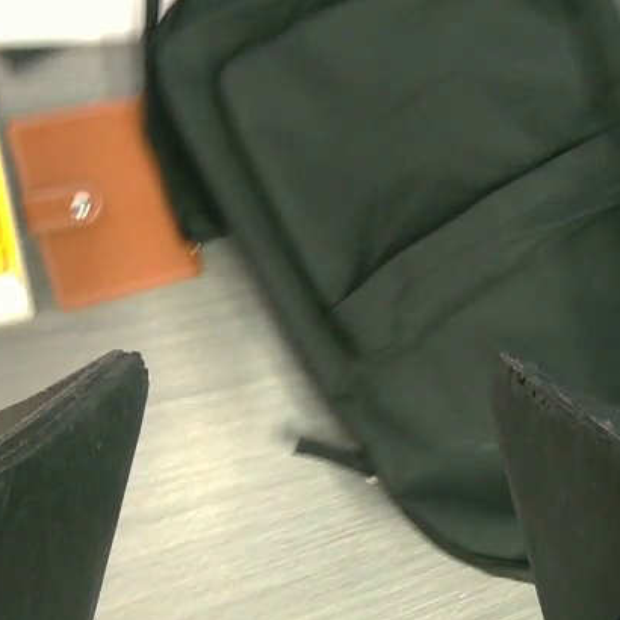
Question: What's the along-axis gap between the gripper tips and the brown wallet at x=93, y=191?
a: 16.5 cm b: 28.6 cm
Answer: a

Question: am i left of the brown wallet at x=93, y=191
a: No b: Yes
Answer: a

